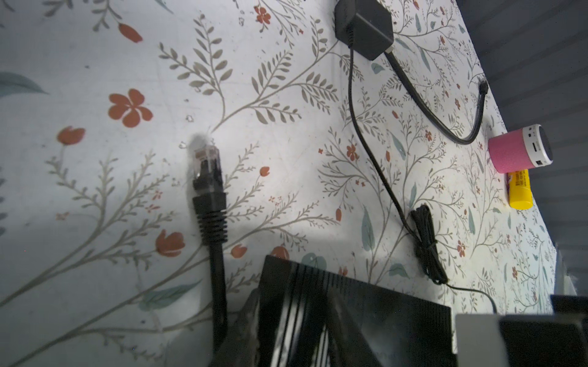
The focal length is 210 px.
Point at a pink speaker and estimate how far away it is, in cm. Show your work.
Location: (519, 150)
Endpoints: (514, 131), (525, 169)
Span in pixels = √((525 − 514)² + (169 − 131)²) = 40 px
Physical span ≈ 5.8 cm
Depth = focal length × physical span / span in pixels = 210 × 5.8 / 40 = 30.4 cm
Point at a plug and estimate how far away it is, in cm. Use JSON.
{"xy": [362, 17], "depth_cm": 17.1}
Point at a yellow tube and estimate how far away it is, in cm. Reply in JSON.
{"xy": [519, 186], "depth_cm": 34.3}
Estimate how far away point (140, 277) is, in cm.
8.5
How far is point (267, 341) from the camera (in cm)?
8.6
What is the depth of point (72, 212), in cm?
7.8
